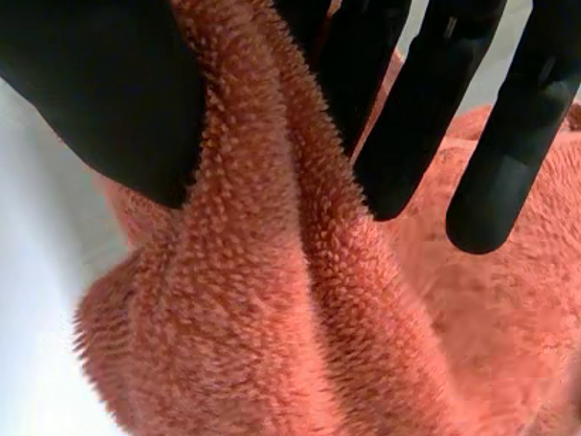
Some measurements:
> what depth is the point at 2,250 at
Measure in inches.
The camera is 19.8 in from the point at 2,250.
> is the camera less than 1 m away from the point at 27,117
Yes
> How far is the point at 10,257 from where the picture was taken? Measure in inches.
The depth is 20.1 in.
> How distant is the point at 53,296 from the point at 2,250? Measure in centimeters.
Around 6.9 cm, point to point.
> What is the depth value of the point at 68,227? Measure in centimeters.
Estimated at 65.9 cm.
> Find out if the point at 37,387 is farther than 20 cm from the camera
Yes
